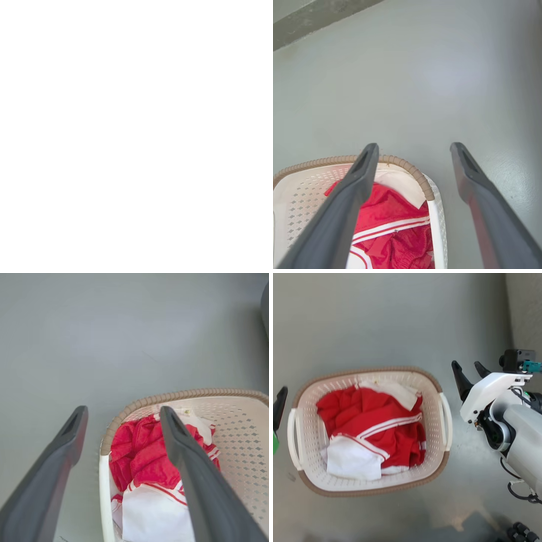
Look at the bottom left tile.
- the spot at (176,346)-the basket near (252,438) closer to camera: the basket near (252,438)
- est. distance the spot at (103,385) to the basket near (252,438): 262 mm
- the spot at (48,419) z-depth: 286 mm
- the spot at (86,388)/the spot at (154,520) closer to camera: the spot at (154,520)
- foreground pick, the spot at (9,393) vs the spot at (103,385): the spot at (9,393)
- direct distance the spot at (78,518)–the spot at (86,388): 212 mm
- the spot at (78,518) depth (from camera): 280 mm
